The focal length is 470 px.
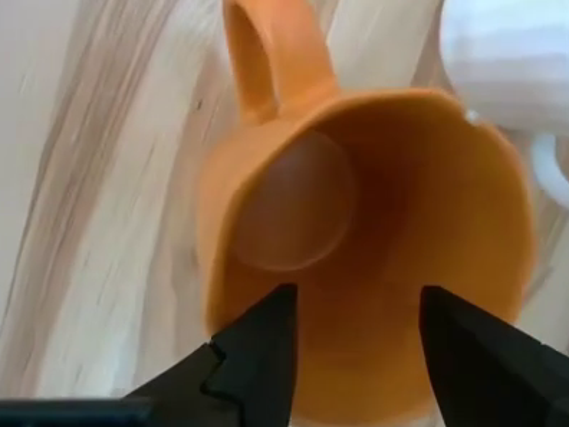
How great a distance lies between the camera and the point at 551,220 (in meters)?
0.255

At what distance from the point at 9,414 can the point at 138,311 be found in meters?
0.162

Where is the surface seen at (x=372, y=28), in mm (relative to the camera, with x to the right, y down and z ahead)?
(37, -78, 195)

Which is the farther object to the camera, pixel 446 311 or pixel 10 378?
pixel 10 378

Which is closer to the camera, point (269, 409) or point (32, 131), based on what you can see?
point (269, 409)

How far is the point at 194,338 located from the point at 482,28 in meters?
0.169

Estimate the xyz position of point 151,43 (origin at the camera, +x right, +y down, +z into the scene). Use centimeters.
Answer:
(-4.7, -6.1, 17.1)

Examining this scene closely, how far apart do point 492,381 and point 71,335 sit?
0.543ft

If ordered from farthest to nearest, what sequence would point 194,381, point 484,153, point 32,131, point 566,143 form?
point 566,143, point 32,131, point 484,153, point 194,381

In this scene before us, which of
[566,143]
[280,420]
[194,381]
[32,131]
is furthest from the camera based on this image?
[566,143]

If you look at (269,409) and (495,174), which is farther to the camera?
(495,174)

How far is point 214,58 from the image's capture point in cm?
17.9

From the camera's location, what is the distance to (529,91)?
0.507 ft

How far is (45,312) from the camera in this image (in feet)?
0.594

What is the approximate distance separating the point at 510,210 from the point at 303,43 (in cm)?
6.7

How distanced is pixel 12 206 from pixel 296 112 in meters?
0.118

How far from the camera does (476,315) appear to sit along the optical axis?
8.3cm

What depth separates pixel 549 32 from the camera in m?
0.136

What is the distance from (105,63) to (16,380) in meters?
0.124

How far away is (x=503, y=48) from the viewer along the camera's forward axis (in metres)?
0.157

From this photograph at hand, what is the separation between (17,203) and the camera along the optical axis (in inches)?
6.67

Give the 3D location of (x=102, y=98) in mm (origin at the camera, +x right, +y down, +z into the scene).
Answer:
(-64, -41, 170)

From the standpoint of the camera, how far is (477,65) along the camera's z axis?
6.81 inches
